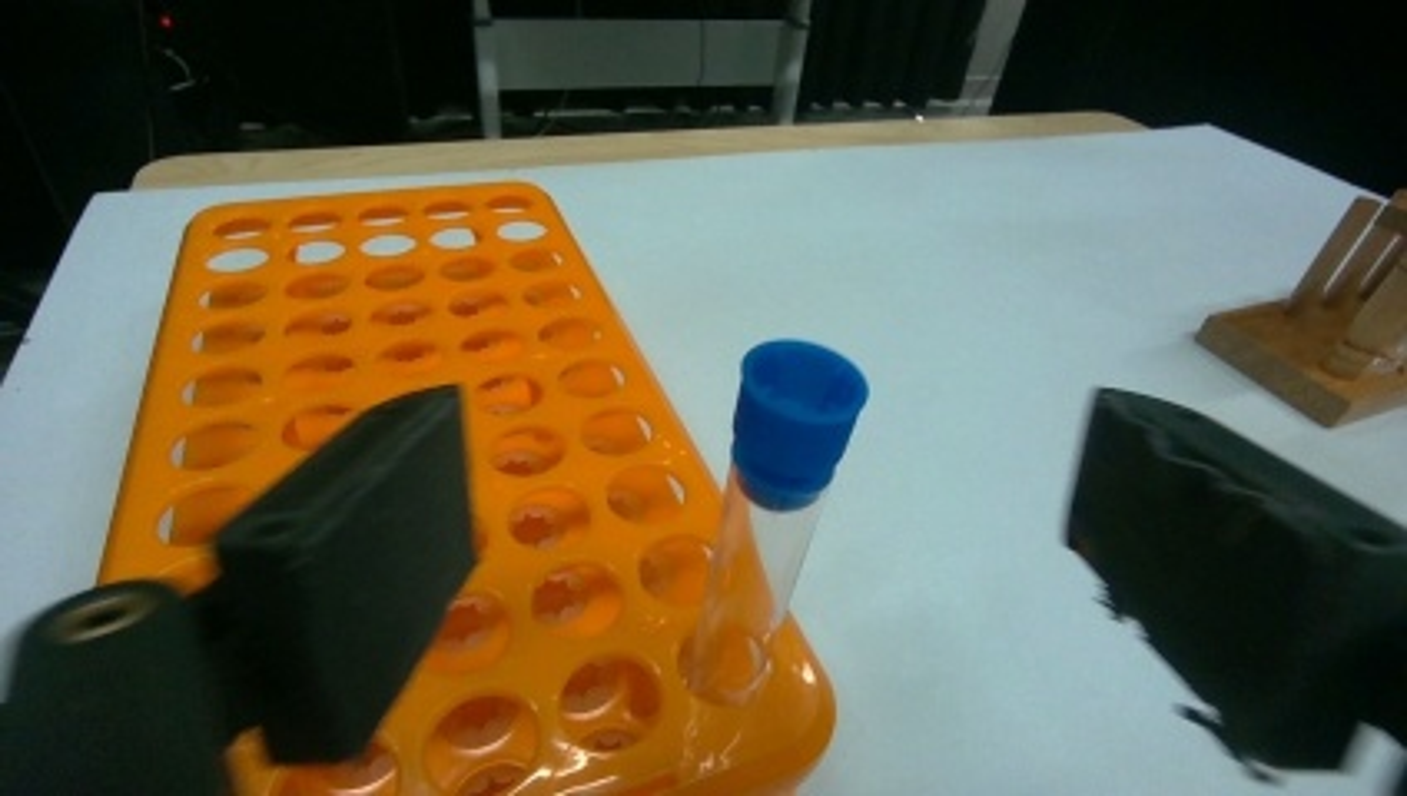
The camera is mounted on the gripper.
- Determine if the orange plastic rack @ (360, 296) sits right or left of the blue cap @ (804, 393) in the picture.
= left
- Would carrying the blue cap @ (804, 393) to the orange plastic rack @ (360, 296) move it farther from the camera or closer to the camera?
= farther
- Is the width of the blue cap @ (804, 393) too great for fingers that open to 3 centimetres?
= no
